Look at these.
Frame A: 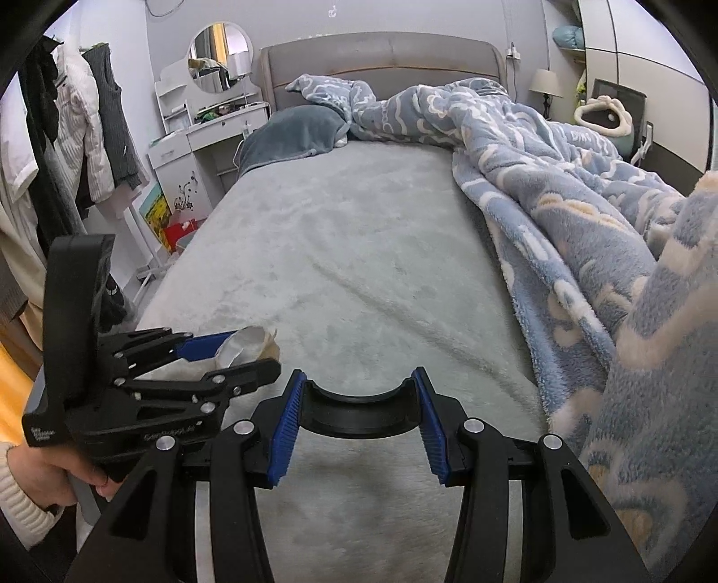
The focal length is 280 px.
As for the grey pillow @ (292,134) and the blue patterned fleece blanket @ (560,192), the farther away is the grey pillow.
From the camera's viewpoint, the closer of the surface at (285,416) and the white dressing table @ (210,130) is the surface at (285,416).
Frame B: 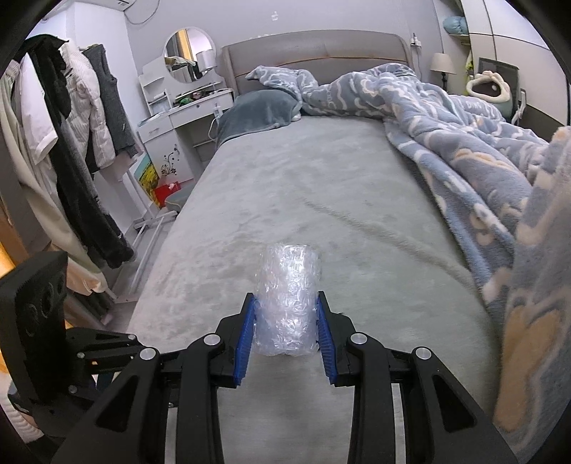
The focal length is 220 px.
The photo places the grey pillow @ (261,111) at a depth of 87 centimetres.
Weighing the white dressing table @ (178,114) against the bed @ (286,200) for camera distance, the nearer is the bed.
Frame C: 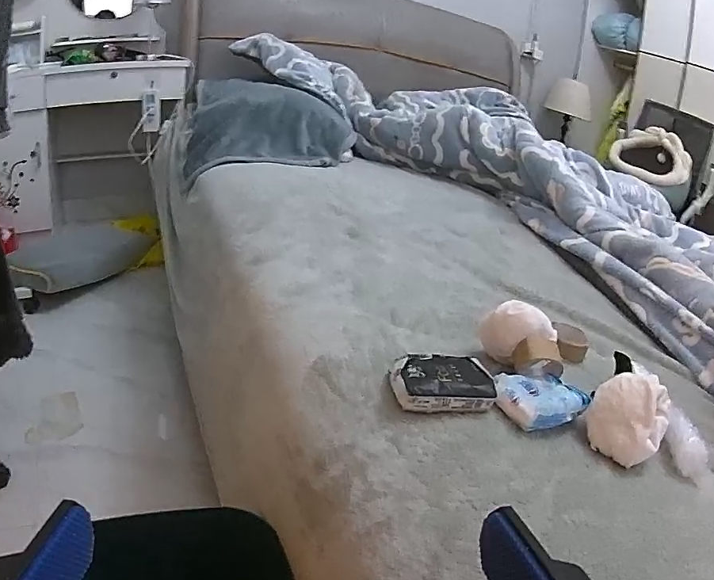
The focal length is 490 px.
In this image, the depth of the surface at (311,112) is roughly 118 centimetres.
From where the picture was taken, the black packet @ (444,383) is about 35 centimetres away.
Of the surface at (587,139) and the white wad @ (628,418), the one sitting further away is the surface at (587,139).
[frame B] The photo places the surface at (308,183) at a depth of 39 centimetres.
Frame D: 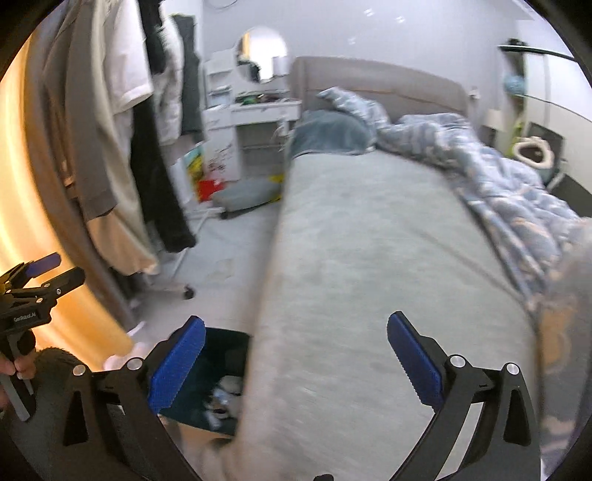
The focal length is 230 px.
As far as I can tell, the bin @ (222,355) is 51 centimetres from the camera.
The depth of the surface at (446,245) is 39 centimetres.
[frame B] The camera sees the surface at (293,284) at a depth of 11 centimetres.
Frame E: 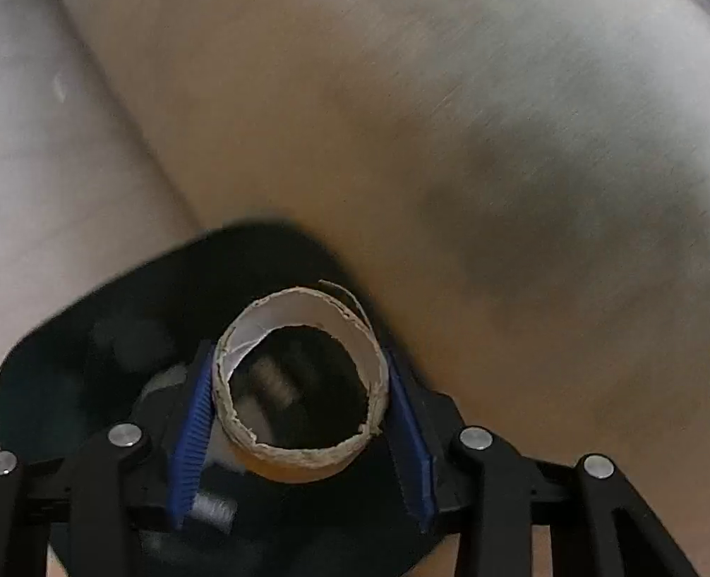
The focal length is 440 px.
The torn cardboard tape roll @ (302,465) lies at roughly 10 centimetres from the camera.
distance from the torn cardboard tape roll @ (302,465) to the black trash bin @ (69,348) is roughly 18 centimetres
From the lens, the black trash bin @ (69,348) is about 21 centimetres away.
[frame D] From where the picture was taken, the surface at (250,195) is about 143 centimetres away.
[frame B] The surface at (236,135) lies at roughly 85 centimetres from the camera.
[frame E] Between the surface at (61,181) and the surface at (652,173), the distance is 61 centimetres.
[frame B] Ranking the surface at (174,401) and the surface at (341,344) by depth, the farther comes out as the surface at (174,401).
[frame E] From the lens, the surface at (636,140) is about 13 centimetres away.
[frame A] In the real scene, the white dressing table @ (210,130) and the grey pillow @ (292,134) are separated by 78 centimetres, point to point.
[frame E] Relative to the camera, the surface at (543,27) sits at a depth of 13 centimetres.
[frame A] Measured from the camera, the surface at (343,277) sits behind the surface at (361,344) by 6 centimetres.
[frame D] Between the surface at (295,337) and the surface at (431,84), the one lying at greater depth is the surface at (431,84).
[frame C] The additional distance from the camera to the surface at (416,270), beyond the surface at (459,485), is 31 centimetres.
